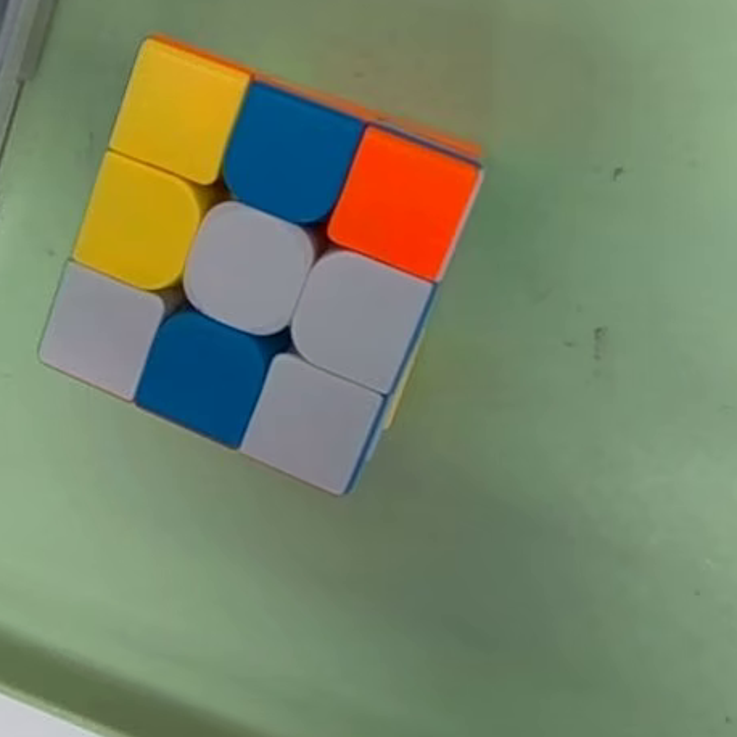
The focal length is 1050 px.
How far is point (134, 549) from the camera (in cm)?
23.5
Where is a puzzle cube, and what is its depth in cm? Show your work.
Pixel: (282, 200)
Opposite edges: (85, 209), (423, 325)
Size in the image = √((423 − 85)² + (325 − 209)²) = 357 px
True size ≈ 5.8 cm
Depth = focal length × true size ÷ size in the image = 1050 × 5.8 ÷ 357 = 17.1 cm
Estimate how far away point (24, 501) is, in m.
0.24
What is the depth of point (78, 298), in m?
0.17
